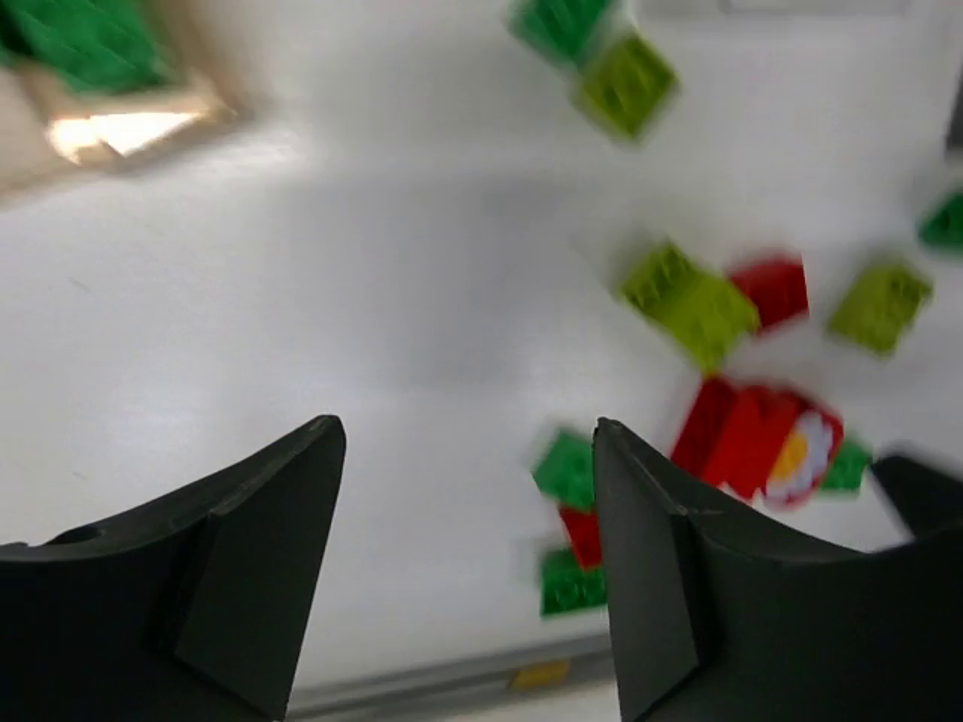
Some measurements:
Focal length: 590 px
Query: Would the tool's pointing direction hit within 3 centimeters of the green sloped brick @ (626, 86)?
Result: No.
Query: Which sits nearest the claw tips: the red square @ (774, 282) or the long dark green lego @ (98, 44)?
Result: Looks like the long dark green lego.
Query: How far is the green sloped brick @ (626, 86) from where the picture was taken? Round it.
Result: About 24 centimeters.
